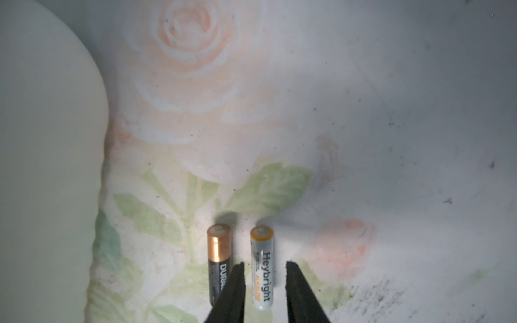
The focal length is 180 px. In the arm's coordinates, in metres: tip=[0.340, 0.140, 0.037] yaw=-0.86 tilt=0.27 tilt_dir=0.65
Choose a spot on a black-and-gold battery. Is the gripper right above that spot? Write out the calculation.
Black-and-gold battery: at (218, 252)
Where the gripper would land: (260, 254)
Error right in the picture ≈ -0.024 m
Error up in the picture ≈ 0.001 m
Picture right, in the arm's axes = (cos(yaw), sin(yaw)) = (cos(-0.86), sin(-0.86)) = (0.652, -0.758)
Picture up, in the arm's axes = (-sin(yaw), cos(yaw)) = (0.758, 0.652)
Move = error right * picture right + error up * picture up = -0.024 * (0.652, -0.758) + 0.001 * (0.758, 0.652) = (-0.015, 0.019) m
Target = tip + move = (0.340, 0.140) + (-0.015, 0.019) = (0.325, 0.159) m
Length of the move = sqrt((-0.015)^2 + 0.019^2) = 0.024 m
Lined up (within 0.02 m)? 0.024 >= 0.02, so no
